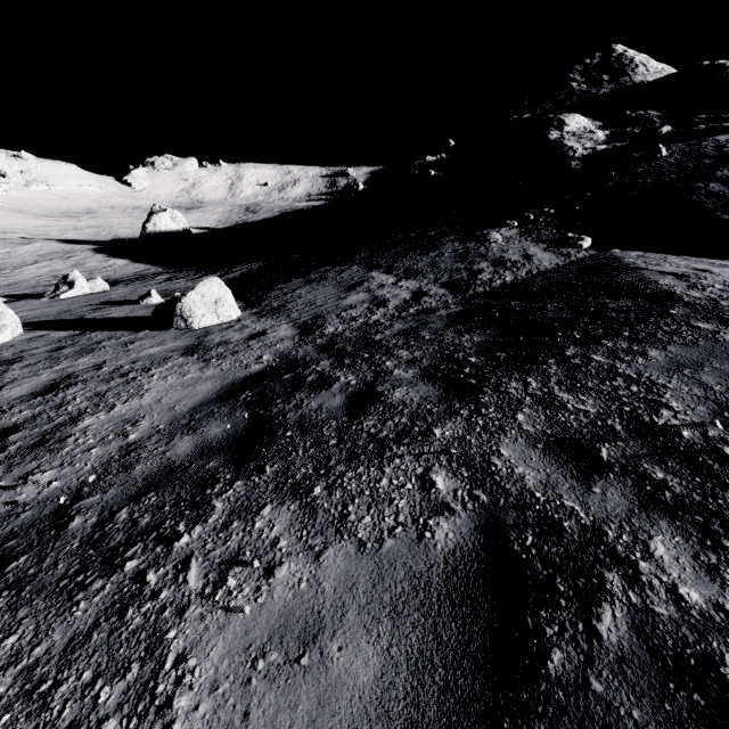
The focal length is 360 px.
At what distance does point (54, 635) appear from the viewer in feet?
6.16

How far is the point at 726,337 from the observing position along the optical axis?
3982 millimetres

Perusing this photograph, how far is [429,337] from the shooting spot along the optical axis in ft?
18.8

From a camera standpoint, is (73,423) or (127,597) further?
(73,423)

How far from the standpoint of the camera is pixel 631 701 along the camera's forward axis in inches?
54.9

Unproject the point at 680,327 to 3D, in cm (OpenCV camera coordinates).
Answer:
(379, -44, 437)

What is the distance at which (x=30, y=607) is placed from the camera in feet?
6.75

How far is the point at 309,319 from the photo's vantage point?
26.2ft

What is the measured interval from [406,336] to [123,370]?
4598 millimetres

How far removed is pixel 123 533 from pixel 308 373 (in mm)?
2830

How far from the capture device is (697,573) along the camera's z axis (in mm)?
1775

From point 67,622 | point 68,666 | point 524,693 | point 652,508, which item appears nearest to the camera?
point 524,693

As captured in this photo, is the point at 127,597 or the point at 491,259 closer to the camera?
the point at 127,597

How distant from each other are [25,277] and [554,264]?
31747 millimetres

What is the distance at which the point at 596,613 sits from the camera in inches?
66.2

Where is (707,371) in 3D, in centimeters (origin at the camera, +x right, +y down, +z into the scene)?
(320, 7, 340)

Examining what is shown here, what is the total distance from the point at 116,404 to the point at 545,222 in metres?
14.5

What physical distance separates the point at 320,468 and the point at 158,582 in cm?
121

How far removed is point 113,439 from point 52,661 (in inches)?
100

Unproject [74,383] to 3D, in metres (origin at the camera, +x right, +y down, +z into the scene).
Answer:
(-4.38, 0.28, 5.50)

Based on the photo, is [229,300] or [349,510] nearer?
[349,510]

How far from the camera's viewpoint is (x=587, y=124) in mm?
23156

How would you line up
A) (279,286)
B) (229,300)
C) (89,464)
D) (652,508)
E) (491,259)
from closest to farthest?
(652,508) < (89,464) < (229,300) < (491,259) < (279,286)
